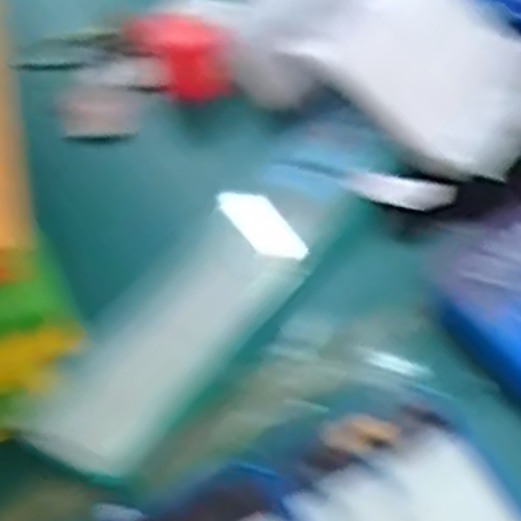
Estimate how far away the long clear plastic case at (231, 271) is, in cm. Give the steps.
Edge pixels: (364, 121), (57, 461)
Real size ≈ 24.7 cm
Size in pixels = sqrt((364 - 57)^2 + (461 - 121)^2) = 458 px
Focal length ≈ 970 px
Distance from the camera = focal length * real size / size in pixels = 970 * 24.7 / 458 = 52.3 cm
